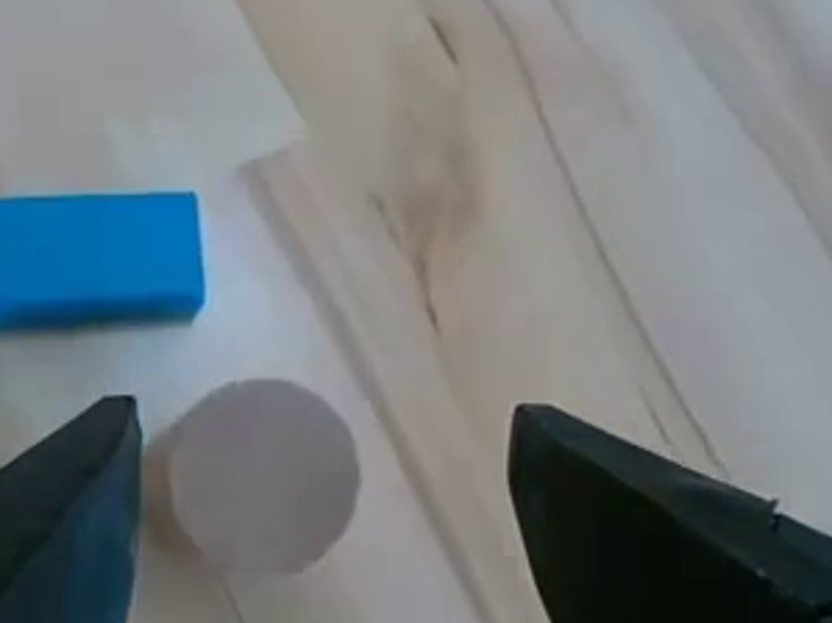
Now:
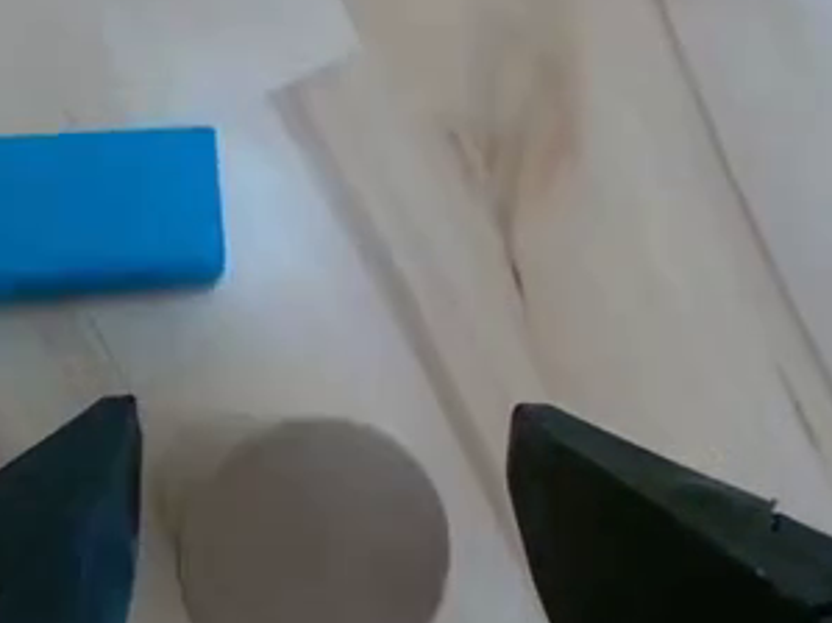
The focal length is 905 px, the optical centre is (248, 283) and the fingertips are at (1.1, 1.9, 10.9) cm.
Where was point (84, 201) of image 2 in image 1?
[96, 246]
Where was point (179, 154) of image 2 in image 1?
[168, 210]
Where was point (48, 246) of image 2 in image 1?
[68, 280]
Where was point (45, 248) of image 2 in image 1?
[66, 282]
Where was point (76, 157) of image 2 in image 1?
[87, 212]
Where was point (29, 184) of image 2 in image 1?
[52, 233]
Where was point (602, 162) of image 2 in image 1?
[497, 226]
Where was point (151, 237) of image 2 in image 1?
[148, 272]
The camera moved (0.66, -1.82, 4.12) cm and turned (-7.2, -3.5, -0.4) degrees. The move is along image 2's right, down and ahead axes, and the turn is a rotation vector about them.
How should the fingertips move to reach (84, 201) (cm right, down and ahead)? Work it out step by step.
In image 1: (96, 246)
Lens distortion: small
Without the rotation = (96, 246) rotated by (7.2, 3.5, 0.4) degrees = (151, 131)
Disparity in y = 131 - 201 = -70 px
Pixels from centre = 131 - 283 = -152 px
Depth = (focal length * move down - pixels from centre * move ahead) / disparity = (905 * (-1.82) - (-152) * 4.12) / (-70) = (-1647.1 - (-626.24)) / (-70) = -1020.86 / (-70) = 14.6 cm
Right of the camera = (x - centre x) * depth / focal length = (84 - 248) * 14.6 / 905 = -2.6 cm
Down from the camera = (y - centre y) * depth / focal length = (201 - 283) * 14.6 / 905 = -1.3 cm
Offset = (right, down, depth) - fingertips = (-2.6, -1.3, 14.6) - (1.1, 1.9, 10.9) = (-3.7, -3.2, 3.7) cm
Is that point where the fingertips would close? no
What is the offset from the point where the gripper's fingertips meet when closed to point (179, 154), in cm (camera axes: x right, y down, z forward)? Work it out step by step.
In image 1: (168, 210)
Lens distortion: small
Without the rotation = (168, 210) rotated by (7.2, 3.5, 0.4) degrees = (224, 94)
Disparity in y = 94 - 154 = -60 px
Pixels from centre = 94 - 283 = -189 px
Depth = (focal length * move down - pixels from centre * move ahead) / disparity = (905 * (-1.82) - (-189) * 4.12) / (-60) = (-1647.1 - (-778.68)) / (-60) = -868.42 / (-60) = 14.5 cm
Right of the camera = (x - centre x) * depth / focal length = (179 - 248) * 14.5 / 905 = -1.1 cm
Down from the camera = (y - centre y) * depth / focal length = (154 - 283) * 14.5 / 905 = -2.1 cm
Offset = (right, down, depth) - fingertips = (-1.1, -2.1, 14.5) - (1.1, 1.9, 10.9) = (-2.2, -4.0, 3.6) cm
Is that point where the fingertips would close? no
